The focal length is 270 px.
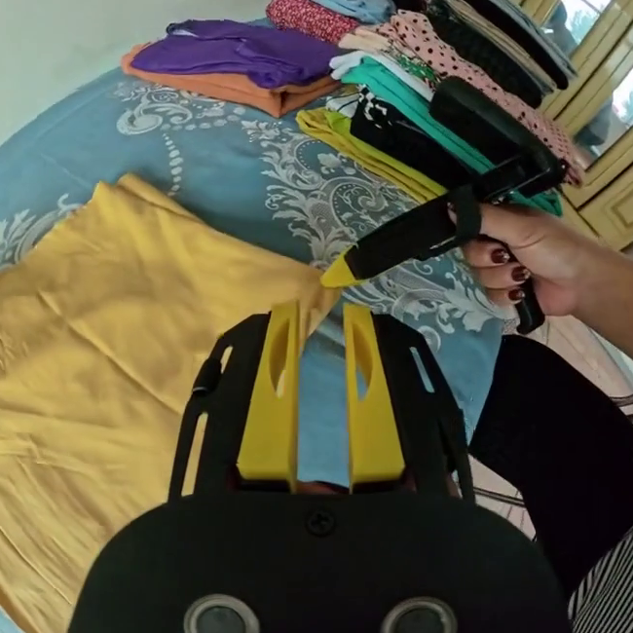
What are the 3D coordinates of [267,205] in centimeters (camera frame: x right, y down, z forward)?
(-5.8, -12.9, 30.1)

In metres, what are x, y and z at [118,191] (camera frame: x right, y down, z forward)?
(-0.240, -0.150, 0.257)

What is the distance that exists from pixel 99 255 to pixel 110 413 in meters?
0.170

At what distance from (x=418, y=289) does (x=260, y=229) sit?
0.616 feet

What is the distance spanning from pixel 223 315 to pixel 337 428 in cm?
14.7

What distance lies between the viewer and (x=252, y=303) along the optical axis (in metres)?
0.240

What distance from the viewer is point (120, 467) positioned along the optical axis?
184mm

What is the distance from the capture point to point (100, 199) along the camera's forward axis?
25.4cm

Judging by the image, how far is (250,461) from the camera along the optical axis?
63 mm

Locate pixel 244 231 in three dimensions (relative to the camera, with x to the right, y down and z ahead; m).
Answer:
(-0.079, -0.093, 0.285)

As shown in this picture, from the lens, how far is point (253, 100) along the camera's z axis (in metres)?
0.339

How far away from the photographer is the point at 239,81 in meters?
0.313

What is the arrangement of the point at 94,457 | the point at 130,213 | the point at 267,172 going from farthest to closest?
the point at 267,172 → the point at 130,213 → the point at 94,457

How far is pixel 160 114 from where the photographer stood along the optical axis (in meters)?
0.330

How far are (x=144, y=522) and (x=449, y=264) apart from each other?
1.170ft

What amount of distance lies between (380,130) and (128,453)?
0.460 meters

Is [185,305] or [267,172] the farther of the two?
[267,172]

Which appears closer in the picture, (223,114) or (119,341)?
(119,341)

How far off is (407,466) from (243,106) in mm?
507

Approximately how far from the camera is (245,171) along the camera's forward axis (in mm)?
313

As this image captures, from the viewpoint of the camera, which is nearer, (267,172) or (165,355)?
(165,355)

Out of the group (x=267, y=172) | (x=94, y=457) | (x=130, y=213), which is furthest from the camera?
(x=267, y=172)

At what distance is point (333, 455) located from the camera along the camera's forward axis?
22.3cm
